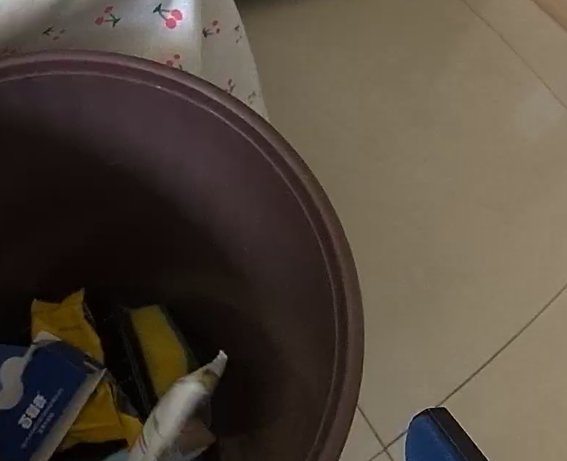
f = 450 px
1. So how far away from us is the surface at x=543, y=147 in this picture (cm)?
67.6
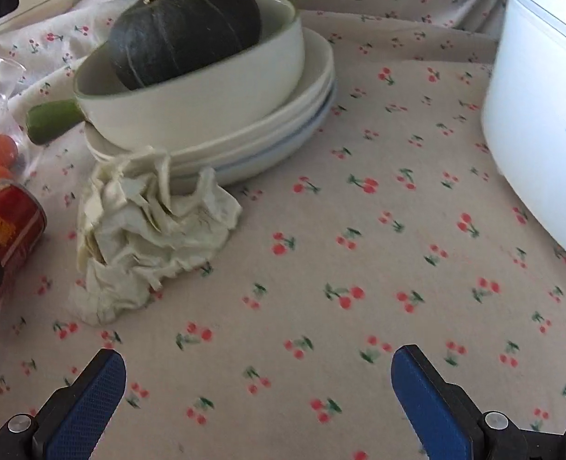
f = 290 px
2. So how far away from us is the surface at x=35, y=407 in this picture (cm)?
11.7
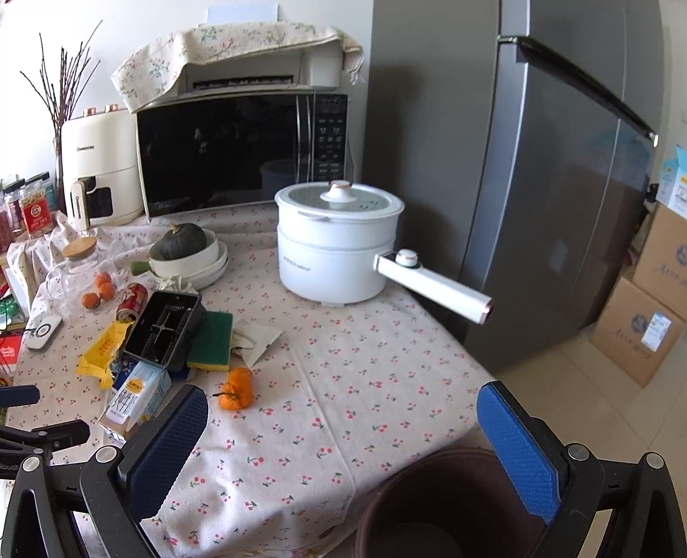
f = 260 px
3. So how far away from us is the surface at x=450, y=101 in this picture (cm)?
51.7
